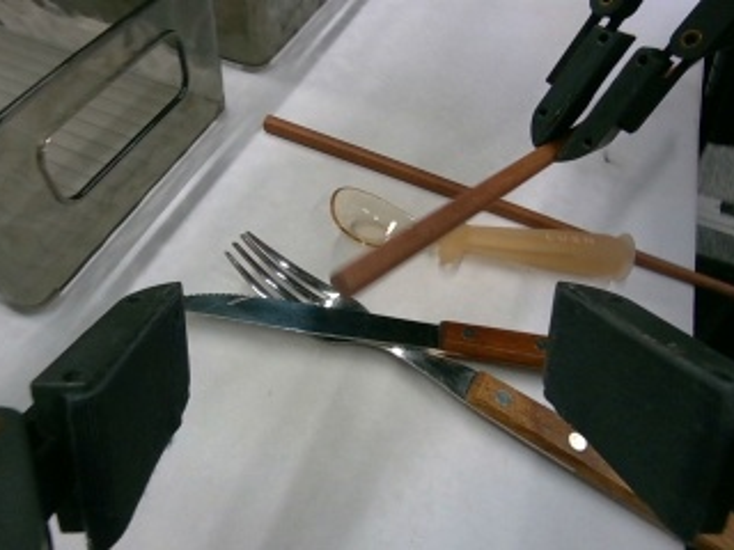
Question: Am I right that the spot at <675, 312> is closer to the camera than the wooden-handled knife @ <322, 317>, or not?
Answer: No.

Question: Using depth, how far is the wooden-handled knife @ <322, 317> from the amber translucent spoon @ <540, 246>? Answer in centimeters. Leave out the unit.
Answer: 9.6

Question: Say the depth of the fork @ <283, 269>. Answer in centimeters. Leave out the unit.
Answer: 20.5

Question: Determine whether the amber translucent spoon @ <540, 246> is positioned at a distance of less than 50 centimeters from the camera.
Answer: Yes.

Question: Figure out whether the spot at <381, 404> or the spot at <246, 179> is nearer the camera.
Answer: spot at <381, 404>

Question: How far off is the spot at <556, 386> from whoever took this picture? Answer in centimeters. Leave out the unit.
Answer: 9.6

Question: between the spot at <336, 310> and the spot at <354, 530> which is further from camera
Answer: spot at <336, 310>

